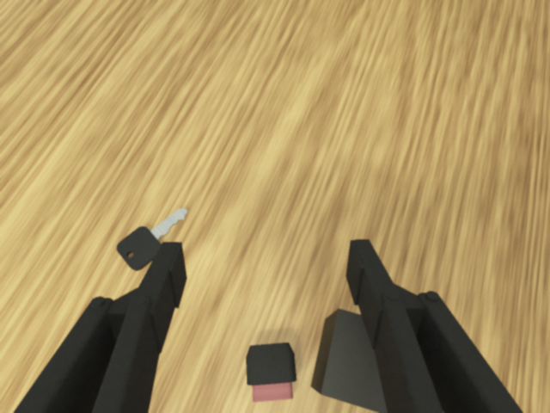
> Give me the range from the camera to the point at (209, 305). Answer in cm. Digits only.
21.2
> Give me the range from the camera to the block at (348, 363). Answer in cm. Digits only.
15.6
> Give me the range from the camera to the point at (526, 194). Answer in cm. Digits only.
24.1
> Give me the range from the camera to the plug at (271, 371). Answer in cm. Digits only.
18.9
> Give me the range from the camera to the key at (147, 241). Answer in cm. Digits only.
22.5
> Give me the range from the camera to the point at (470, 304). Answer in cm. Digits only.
21.3
